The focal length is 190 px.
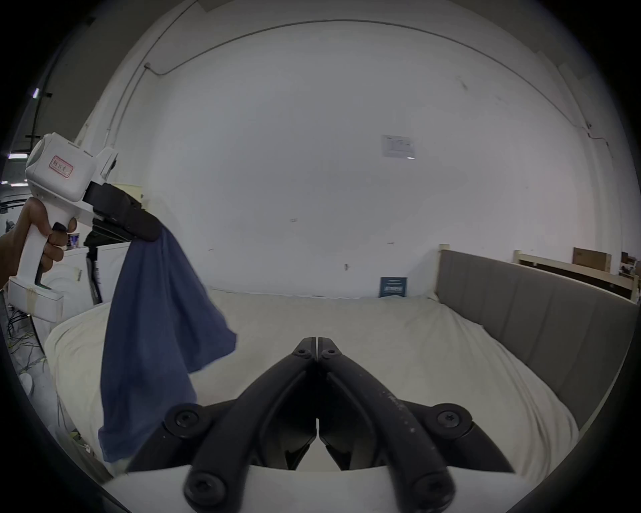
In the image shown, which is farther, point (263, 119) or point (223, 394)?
point (263, 119)

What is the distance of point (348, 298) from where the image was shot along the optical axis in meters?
1.115

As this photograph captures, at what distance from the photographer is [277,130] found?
1.092 metres

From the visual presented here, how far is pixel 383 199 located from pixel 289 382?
3.859 ft

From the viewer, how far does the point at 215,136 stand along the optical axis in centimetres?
113.5

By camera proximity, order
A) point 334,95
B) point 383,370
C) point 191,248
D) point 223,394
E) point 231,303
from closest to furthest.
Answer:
point 223,394 < point 383,370 < point 231,303 < point 334,95 < point 191,248

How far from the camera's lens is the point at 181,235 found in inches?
50.33

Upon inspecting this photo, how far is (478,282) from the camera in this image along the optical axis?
60.8cm

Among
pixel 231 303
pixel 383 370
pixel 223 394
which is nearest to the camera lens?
pixel 223 394

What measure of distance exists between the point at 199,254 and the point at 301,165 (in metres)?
1.004

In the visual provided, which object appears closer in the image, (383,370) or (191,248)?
(383,370)

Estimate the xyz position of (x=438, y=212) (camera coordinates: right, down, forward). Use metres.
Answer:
(0.770, -0.290, 1.061)

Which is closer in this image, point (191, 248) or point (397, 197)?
point (397, 197)

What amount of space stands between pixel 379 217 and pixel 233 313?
0.970 meters

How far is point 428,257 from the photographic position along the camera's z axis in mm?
1104

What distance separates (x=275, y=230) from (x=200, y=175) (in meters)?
0.797

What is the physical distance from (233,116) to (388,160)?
120.4cm

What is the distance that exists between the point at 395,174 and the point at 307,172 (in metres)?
0.558

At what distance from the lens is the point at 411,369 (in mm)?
443

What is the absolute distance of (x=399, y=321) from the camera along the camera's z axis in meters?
0.749

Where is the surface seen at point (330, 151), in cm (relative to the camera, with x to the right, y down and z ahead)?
(5.9, -66.8, 108.6)

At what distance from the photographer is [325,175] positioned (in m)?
1.111

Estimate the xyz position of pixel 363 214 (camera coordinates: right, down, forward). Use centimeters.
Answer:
(26.3, -26.1, 112.0)
